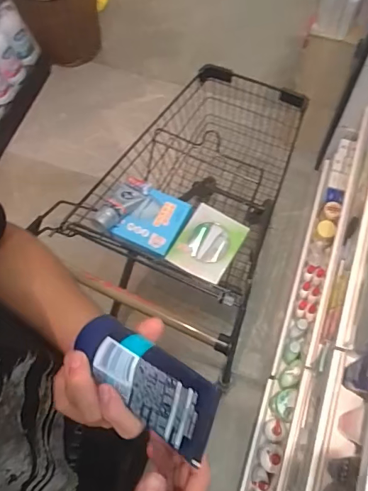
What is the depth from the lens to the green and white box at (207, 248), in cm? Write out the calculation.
Opposite edges: (225, 214), (188, 273)
Actual span across the line of sight ≈ 16.1 cm
Apparent span = √((225 − 188)² + (273 − 214)²) = 70 px
Focal length ≈ 440 px
Distance = focal length × actual span ÷ apparent span = 440 × 16.1 ÷ 70 = 101.2 cm
